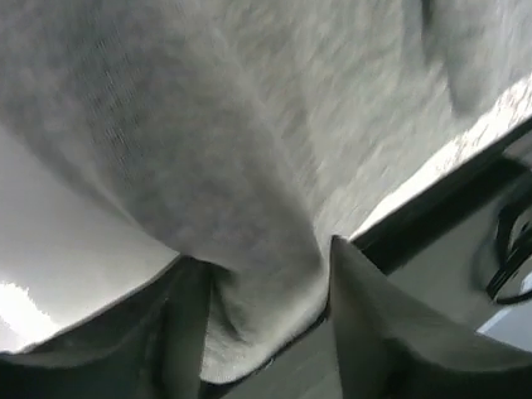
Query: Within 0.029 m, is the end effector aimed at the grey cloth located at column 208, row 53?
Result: no
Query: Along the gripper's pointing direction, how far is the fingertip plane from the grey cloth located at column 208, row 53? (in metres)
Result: roughly 0.01 m
